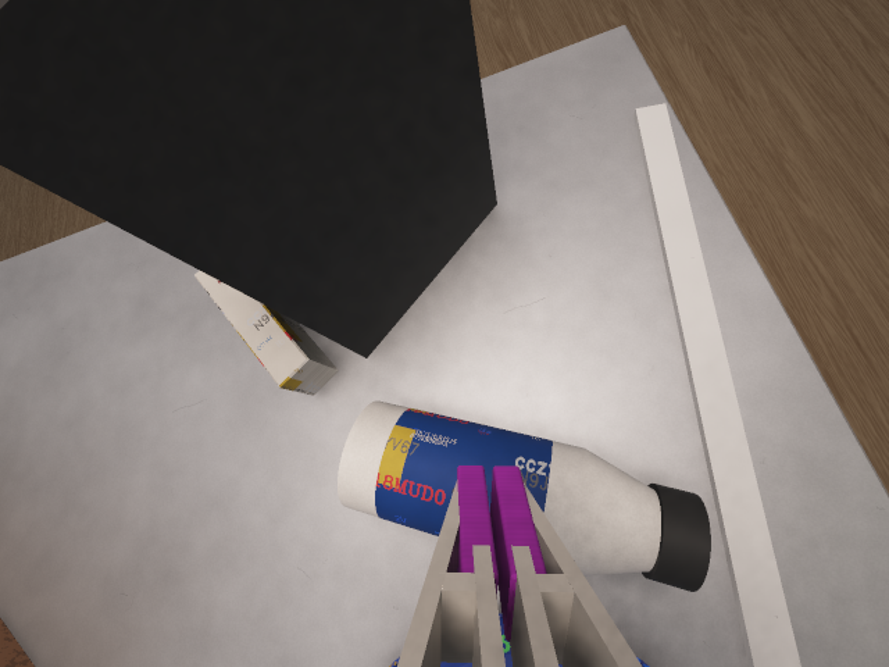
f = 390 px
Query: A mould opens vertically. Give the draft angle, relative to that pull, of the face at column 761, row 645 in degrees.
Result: Approximately 90 degrees.
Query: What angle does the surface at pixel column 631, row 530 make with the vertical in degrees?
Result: Approximately 70 degrees.
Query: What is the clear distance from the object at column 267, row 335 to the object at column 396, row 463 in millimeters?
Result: Approximately 35 mm.
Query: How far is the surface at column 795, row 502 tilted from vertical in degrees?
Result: Approximately 90 degrees.
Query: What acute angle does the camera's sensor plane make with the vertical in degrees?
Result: Approximately 70 degrees.
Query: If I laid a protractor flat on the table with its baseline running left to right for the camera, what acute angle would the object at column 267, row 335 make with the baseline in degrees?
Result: Approximately 46 degrees.
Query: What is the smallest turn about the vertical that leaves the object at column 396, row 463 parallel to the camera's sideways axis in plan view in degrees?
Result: Approximately 13 degrees.
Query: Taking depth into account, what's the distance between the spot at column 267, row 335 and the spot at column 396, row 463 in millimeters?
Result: Approximately 87 mm.
